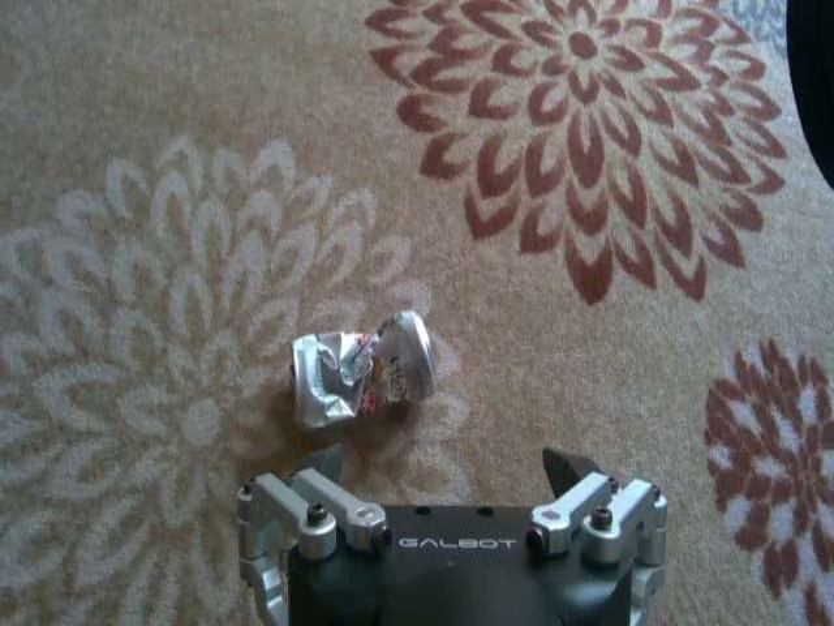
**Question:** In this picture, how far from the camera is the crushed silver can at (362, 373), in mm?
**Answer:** 333 mm from the camera.

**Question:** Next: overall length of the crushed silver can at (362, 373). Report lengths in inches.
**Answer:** 4.1 in end to end.

